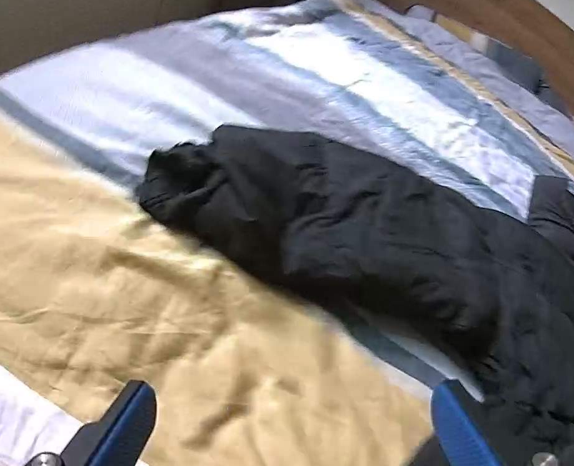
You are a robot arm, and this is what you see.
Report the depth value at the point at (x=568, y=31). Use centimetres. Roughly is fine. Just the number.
127
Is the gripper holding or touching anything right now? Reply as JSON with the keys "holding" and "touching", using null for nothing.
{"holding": null, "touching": null}
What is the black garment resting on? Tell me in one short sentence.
The black garment is lying on a striped fabric cover.
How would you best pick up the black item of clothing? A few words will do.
Pinch a raised fold and lift gently.
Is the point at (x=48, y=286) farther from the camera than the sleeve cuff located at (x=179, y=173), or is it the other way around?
sleeve cuff located at (x=179, y=173)
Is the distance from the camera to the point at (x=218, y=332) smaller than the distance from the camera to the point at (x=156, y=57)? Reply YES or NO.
YES.
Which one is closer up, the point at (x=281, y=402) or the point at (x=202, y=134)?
point at (x=281, y=402)
